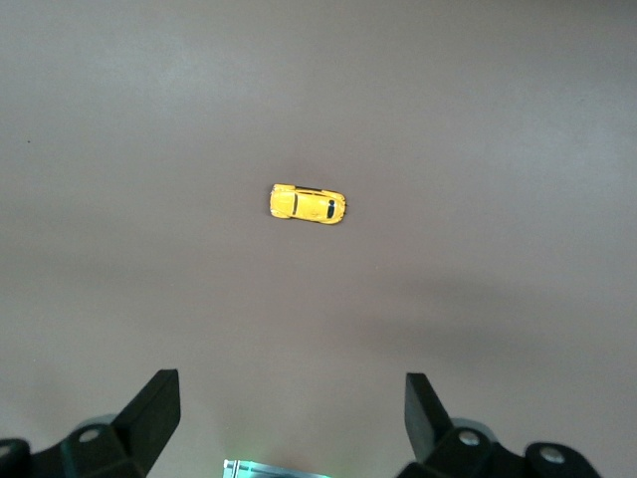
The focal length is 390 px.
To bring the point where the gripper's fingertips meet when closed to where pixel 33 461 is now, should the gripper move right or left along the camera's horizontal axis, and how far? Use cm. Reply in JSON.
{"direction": "left", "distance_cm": 6.7}

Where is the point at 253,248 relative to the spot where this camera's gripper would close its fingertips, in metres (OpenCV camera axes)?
(-0.091, -0.048, 0.415)

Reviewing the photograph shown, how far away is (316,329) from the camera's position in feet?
1.978

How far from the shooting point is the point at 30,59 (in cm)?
53.0

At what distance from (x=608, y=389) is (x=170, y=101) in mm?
801

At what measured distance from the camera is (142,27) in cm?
51.8

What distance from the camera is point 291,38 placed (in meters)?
0.516

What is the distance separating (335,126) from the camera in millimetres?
539

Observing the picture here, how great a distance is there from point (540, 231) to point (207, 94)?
20.38 inches

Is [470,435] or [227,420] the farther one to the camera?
[227,420]

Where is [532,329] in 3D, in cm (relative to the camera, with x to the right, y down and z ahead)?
(32.8, 13.7, 59.2)

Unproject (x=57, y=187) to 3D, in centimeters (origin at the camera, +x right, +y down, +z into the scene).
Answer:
(-39.1, -7.8, 56.6)

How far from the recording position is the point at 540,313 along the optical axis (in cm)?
58.7

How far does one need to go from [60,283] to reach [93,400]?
8.22 inches

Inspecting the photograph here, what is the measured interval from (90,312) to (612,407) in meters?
0.851

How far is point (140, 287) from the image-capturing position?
0.596m

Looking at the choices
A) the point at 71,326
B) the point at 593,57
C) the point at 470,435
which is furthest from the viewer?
the point at 71,326

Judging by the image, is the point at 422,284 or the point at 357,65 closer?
the point at 357,65

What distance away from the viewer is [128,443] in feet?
0.374

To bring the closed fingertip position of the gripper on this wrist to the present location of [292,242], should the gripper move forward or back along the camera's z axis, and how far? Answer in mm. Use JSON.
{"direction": "forward", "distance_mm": 412}

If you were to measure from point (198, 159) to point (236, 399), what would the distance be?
0.389 m

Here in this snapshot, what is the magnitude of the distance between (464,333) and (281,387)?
0.305 meters

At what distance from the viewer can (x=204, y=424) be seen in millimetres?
646

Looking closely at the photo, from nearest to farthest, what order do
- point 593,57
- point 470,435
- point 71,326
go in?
point 470,435 < point 593,57 < point 71,326

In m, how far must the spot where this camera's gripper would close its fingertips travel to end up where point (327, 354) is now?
0.464

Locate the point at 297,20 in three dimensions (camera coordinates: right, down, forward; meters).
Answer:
(-0.032, -0.294, 0.511)
